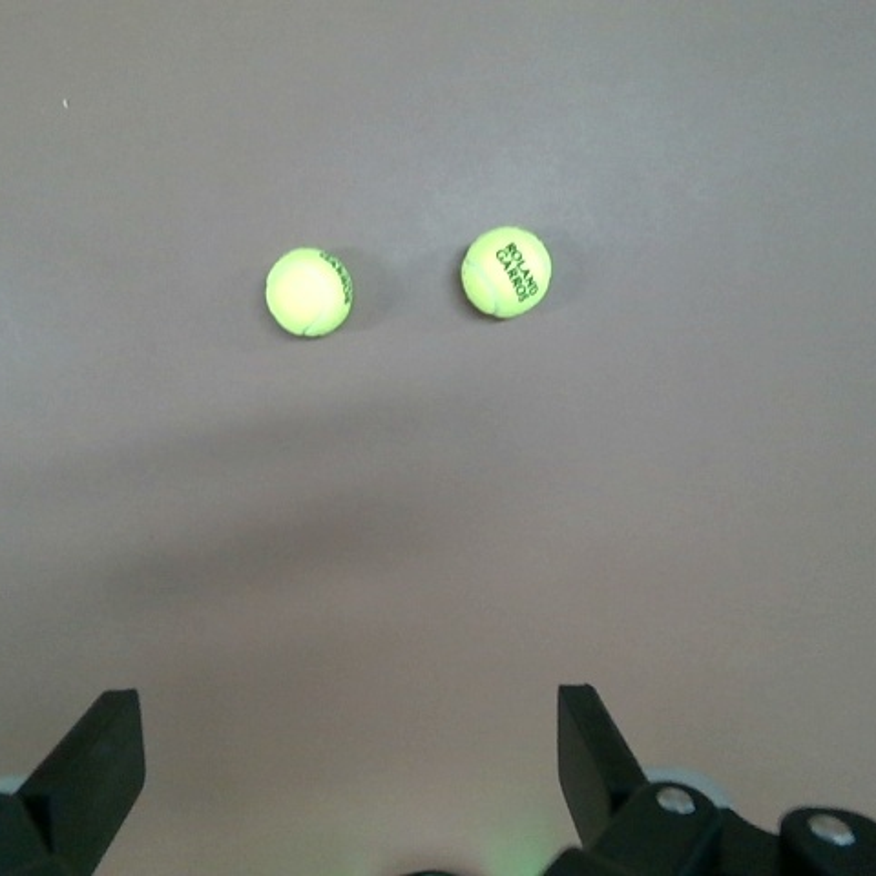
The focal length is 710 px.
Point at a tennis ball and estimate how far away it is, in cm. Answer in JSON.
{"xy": [309, 281], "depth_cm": 53.0}
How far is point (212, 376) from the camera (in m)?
0.604
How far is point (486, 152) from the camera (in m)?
0.565
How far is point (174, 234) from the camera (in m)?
0.582
